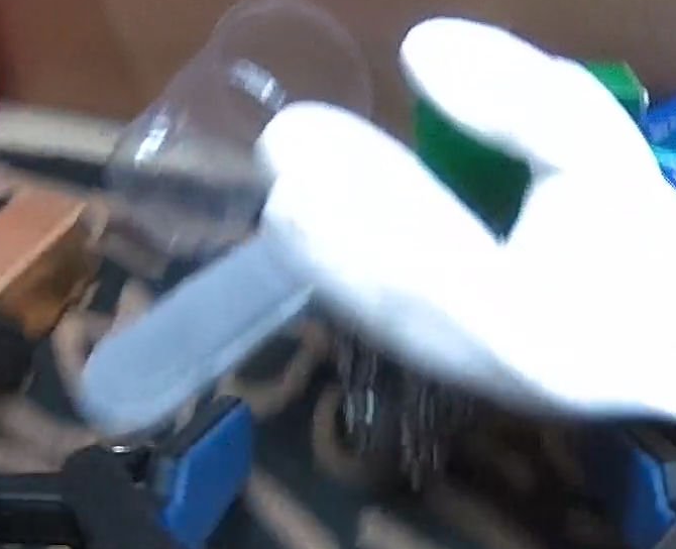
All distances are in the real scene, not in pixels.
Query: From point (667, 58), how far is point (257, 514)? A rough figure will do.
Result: ~163 mm
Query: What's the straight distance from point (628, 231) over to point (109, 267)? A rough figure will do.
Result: ~161 mm
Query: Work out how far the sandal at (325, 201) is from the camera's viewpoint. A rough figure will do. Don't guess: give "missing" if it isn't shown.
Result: missing
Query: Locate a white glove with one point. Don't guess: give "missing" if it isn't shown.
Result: (555, 270)
